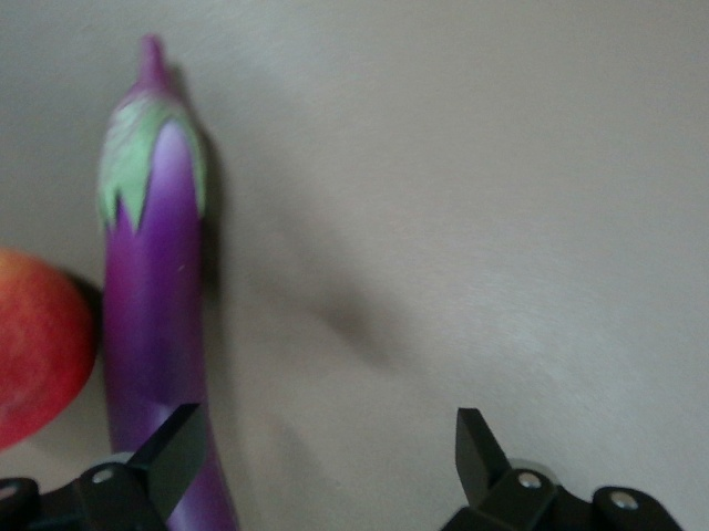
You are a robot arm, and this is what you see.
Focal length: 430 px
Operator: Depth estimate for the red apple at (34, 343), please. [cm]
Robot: approximately 14.7cm
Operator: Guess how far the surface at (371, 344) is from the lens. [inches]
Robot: approximately 7.6in
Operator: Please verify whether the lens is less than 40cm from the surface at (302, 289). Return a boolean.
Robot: true
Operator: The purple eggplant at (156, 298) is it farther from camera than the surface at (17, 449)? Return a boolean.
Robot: false
